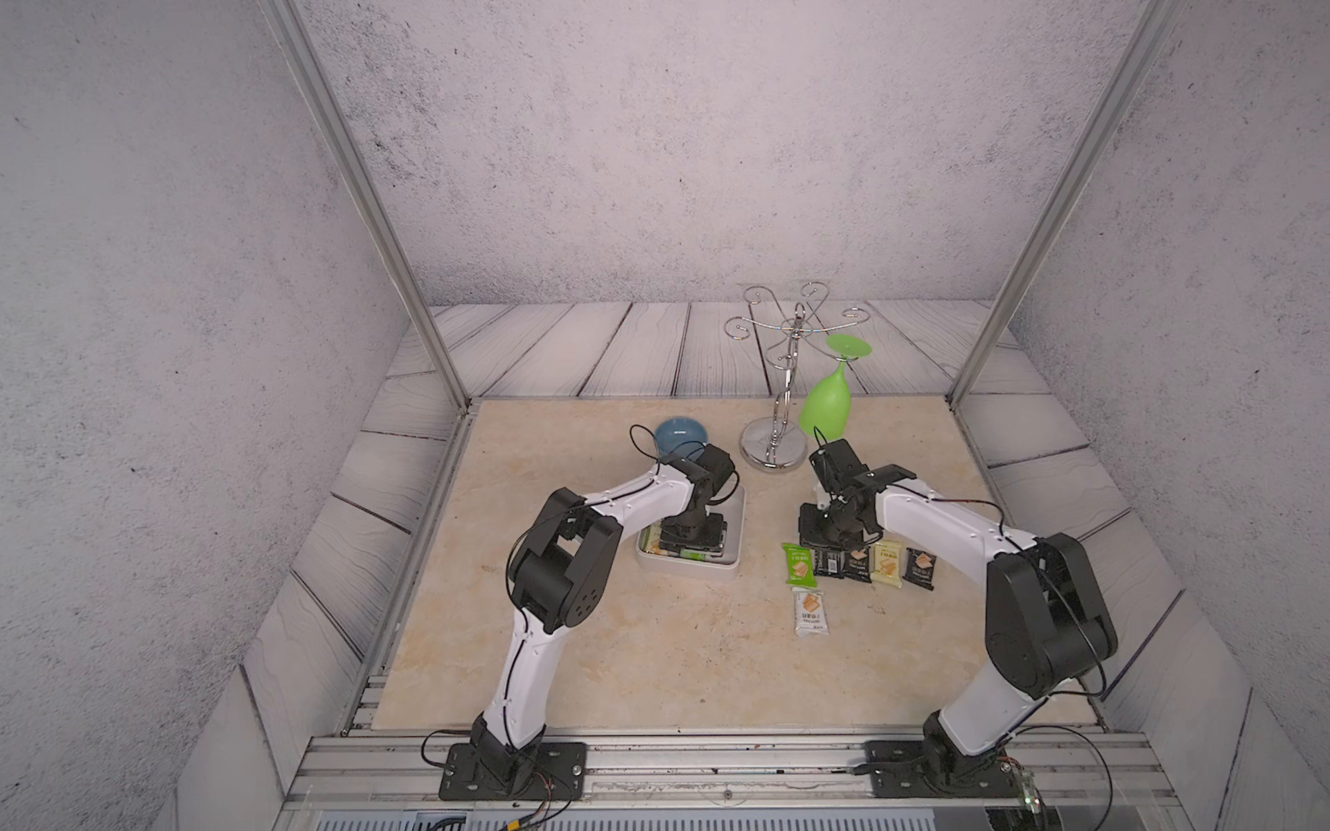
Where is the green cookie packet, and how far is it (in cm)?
(800, 562), 94.9 cm
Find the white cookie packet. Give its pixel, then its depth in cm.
(811, 616), 88.2 cm
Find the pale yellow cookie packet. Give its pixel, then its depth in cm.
(887, 555), 95.9 cm
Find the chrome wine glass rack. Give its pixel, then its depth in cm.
(778, 444), 112.6 cm
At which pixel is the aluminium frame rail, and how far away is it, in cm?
(762, 766), 76.0 cm
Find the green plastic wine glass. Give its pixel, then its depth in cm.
(826, 403), 89.6 cm
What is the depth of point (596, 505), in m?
0.590
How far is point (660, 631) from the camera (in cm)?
88.4
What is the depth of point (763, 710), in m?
0.807
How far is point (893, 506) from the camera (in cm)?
62.8
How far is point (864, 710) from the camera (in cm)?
80.7
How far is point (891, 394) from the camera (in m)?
1.270
